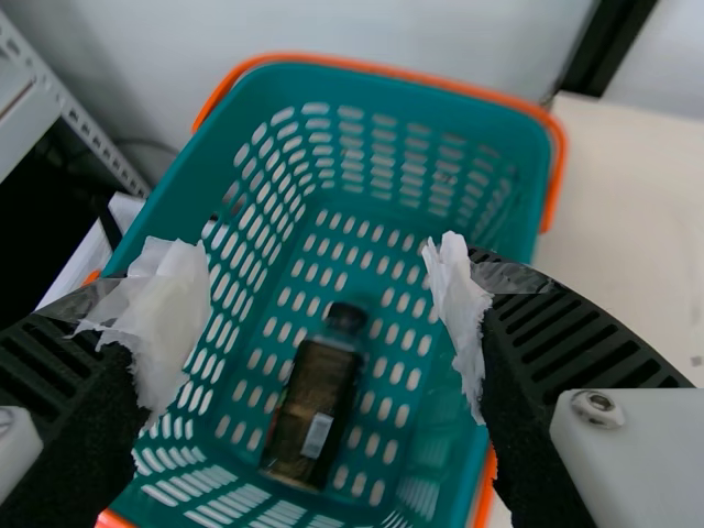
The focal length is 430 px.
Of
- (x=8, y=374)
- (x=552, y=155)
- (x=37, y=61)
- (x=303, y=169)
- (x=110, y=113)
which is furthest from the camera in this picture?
(x=110, y=113)

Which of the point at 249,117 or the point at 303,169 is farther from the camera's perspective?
the point at 303,169

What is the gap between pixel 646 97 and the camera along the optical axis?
407 mm

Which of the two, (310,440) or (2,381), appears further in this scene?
(310,440)

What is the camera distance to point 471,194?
0.431 metres

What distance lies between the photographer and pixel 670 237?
334 mm

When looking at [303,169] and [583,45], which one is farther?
[303,169]

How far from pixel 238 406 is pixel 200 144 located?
25.8 cm

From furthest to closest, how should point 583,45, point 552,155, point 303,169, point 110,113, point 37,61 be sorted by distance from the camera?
point 110,113 → point 37,61 → point 303,169 → point 583,45 → point 552,155

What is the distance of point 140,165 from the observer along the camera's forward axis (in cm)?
101.1

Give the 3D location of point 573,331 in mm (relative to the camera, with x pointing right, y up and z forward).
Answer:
(46, -16, 89)

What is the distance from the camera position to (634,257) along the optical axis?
33.0 cm

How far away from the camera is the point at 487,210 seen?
16.34 inches

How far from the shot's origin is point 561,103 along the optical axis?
39.5 cm

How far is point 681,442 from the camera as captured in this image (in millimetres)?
62

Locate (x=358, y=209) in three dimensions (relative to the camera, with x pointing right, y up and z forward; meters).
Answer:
(0.007, 0.058, 0.523)

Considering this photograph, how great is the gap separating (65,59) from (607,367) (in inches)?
36.54

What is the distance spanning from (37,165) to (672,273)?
3.101 ft

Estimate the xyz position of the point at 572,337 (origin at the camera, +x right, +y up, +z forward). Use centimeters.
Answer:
(4.4, -1.6, 8.6)

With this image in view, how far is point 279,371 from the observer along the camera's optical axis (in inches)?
17.51

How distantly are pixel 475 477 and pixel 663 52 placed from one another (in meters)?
0.392

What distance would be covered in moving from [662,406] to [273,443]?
0.340 metres

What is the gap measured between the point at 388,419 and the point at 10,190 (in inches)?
29.59
